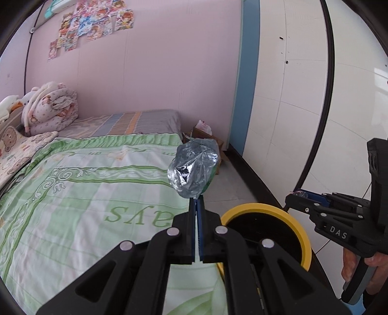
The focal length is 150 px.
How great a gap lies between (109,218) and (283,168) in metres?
0.979

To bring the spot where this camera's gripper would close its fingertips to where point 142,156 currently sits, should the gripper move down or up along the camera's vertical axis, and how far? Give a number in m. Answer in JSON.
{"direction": "up", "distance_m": 0.070}

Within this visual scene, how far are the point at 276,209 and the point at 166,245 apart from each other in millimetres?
417

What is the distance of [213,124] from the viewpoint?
165.3 cm

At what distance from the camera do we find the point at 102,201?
1.125 ft

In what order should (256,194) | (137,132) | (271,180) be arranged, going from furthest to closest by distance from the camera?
(256,194)
(271,180)
(137,132)

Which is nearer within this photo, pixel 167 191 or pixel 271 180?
pixel 167 191

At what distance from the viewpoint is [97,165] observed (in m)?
0.495

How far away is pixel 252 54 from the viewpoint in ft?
3.362

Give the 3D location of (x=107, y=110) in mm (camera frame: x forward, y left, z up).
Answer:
(1365, 959, 600)

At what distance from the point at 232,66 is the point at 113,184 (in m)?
1.591

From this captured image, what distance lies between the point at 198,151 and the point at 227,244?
0.252ft

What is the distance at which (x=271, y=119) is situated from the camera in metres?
0.949

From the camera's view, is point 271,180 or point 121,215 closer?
point 121,215

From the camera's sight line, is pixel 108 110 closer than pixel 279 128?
No

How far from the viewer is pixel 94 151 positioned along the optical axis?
608 mm

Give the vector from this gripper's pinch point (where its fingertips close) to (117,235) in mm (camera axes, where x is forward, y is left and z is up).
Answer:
(132, 164, -117)

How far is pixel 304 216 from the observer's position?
2.135 ft

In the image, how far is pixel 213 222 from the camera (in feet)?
0.298

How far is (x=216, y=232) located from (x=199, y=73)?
1.598m

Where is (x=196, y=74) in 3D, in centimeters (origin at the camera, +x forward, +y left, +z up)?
(133.6, -2.5, 93.7)

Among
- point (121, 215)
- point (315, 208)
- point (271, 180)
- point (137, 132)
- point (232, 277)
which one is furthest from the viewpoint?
point (271, 180)

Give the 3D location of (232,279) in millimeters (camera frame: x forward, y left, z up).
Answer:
(46, -15, -46)

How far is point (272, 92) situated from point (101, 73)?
1.646m

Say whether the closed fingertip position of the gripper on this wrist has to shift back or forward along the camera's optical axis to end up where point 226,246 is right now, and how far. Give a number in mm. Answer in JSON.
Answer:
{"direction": "back", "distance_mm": 64}

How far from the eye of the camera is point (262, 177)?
1.117 m

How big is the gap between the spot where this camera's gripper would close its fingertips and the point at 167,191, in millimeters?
299
